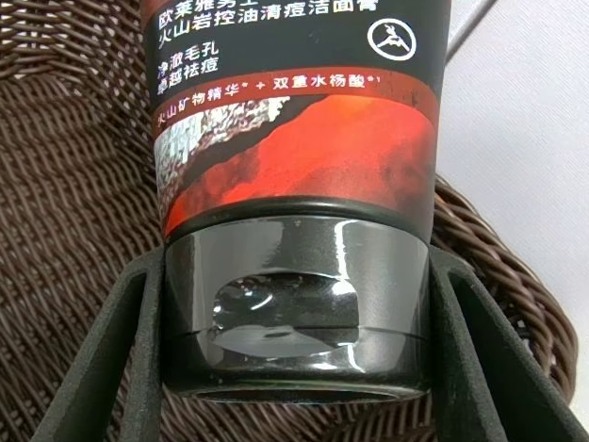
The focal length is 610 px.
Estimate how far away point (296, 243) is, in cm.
8.7
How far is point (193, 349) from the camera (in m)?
0.091
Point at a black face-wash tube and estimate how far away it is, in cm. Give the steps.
Location: (295, 40)
Edges: (157, 177), (433, 177)
Apparent size = 433 - 157 = 276 px
True size ~ 4.5 cm
Distance = focal length * true size / apparent size = 610 * 4.5 / 276 = 9.9 cm
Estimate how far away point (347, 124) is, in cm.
8.9
